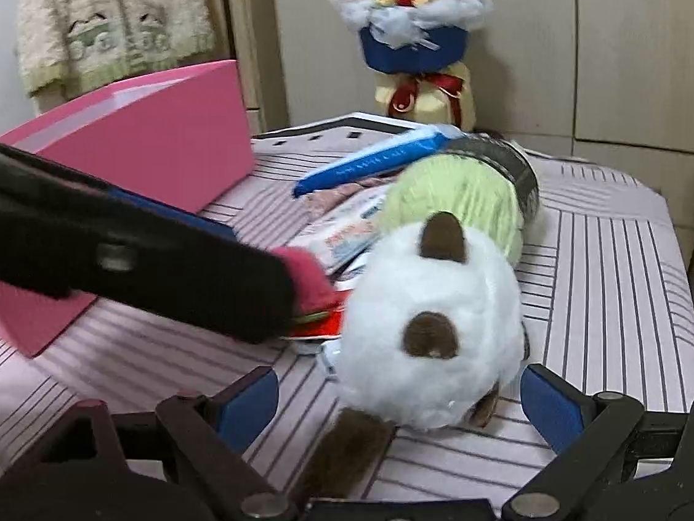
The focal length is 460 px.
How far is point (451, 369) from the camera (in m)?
0.148
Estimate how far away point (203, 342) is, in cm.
23.1
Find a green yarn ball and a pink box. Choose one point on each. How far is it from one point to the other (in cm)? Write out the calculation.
Green yarn ball: pixel (466, 188), depth: about 22.2 cm
Pink box: pixel (169, 135), depth: about 31.1 cm
Offset across the image: about 21.9 cm
Depth offset = 31.1 - 22.2 = 8.9 cm
Total distance = sqrt(offset across the image^2 + depth offset^2) = sqrt(21.9^2 + 8.9^2) = 23.6 cm
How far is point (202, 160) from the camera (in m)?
0.354
